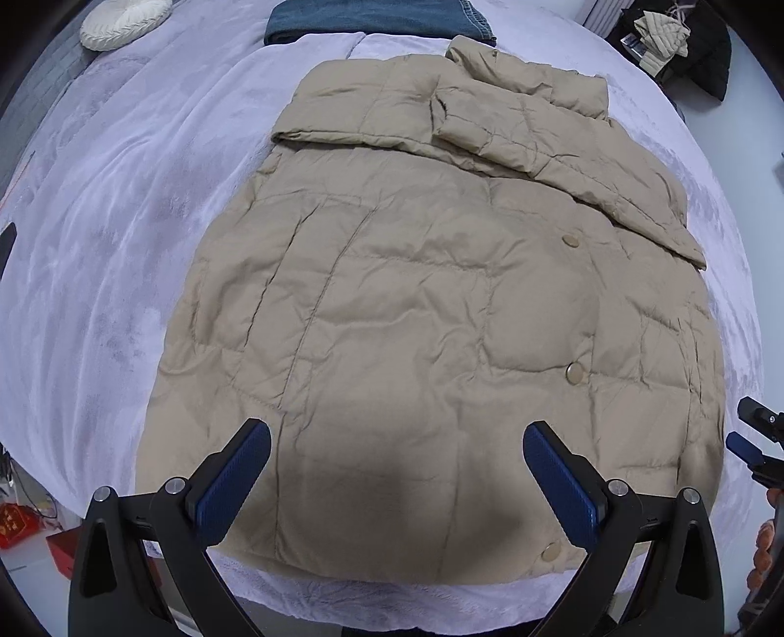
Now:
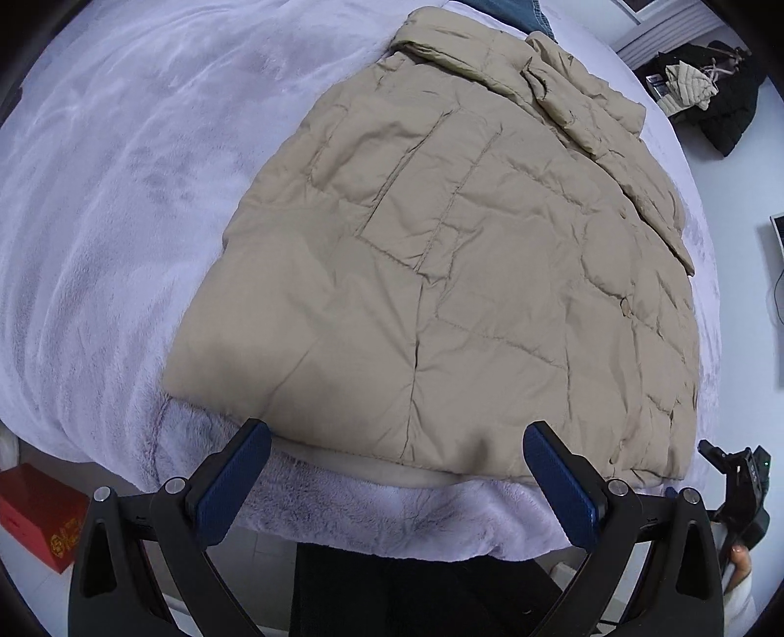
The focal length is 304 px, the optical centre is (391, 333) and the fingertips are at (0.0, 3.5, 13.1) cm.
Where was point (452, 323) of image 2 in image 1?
[305, 455]
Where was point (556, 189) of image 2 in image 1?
[444, 260]
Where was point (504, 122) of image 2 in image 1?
[385, 189]
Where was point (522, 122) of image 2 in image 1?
[411, 177]
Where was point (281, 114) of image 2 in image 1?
[185, 261]
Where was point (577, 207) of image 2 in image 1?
[479, 271]
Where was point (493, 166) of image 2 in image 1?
[353, 267]
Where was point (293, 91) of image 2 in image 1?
[196, 227]
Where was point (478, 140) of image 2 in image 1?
[338, 238]
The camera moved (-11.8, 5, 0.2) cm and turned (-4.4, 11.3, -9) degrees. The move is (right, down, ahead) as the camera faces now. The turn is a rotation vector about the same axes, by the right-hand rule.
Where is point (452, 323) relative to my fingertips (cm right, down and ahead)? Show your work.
Match in image 1: (305, 455)
Lens distortion: small
Corrected for the turn = (305, 455) rotated by (4.4, -11.3, 9) degrees = (221, 417)
Shift in x = 221 - 452 = -231 px
Pixels from centre = 221 - 391 = -170 px
Depth = (focal length * move right - pixels from centre * move ahead) / shift = (304 * (-11.8) - (-170) * 0.2) / (-231) = (-3587.2 - (-34)) / (-231) = -3553.2 / (-231) = 15.4 cm
Right of the camera = (x - centre x) * depth / focal length = (452 - 391) * 15.4 / 304 = 3.1 cm
Down from the camera = (y - centre y) * depth / focal length = (323 - 333) * 15.4 / 304 = -0.5 cm
Offset = (right, down, depth) - fingertips = (3.1, -0.5, 15.4) - (0.0, 3.5, 13.1) = (3.1, -4.0, 2.3) cm
Would the fingertips close on that exact spot? no
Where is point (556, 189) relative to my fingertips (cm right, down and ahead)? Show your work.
Match in image 1: (444, 260)
Lens distortion: too large to triangulate
Depth by eye: about 18.1 cm
Right of the camera: about 12.2 cm
Down from the camera: about -10.6 cm
Offset = (right, down, depth) - fingertips = (12.2, -10.6, 18.1) - (0.0, 3.5, 13.1) = (12.2, -14.1, 5.0) cm
Would the fingertips close on that exact spot? no
